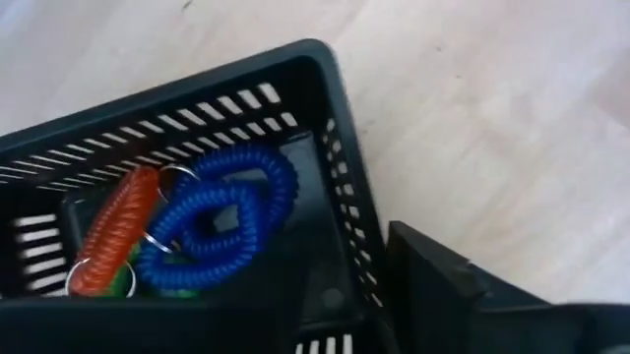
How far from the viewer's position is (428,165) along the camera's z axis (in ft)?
0.45

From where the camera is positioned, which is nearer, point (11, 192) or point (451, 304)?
point (451, 304)

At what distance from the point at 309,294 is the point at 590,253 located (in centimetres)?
11.6

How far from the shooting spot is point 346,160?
8.8 cm

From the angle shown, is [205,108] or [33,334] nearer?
[33,334]

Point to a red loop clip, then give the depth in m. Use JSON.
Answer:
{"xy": [112, 231], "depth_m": 0.123}

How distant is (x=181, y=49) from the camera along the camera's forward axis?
0.15 m

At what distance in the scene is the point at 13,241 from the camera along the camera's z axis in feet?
0.42

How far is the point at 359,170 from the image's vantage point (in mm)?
85

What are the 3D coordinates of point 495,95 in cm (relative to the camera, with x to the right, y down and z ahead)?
(7.4, -3.5, 13.2)

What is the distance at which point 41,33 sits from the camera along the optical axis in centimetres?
15.7

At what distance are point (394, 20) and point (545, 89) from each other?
0.07 m

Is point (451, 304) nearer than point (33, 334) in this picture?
No

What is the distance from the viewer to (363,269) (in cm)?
12.1

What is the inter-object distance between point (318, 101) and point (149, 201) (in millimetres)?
79

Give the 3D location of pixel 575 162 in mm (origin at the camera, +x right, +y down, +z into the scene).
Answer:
(105, -7, 129)

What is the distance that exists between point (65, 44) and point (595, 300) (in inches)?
10.45

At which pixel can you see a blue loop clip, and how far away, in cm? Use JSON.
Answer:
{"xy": [221, 221], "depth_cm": 14.2}

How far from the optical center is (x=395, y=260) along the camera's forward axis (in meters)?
0.10
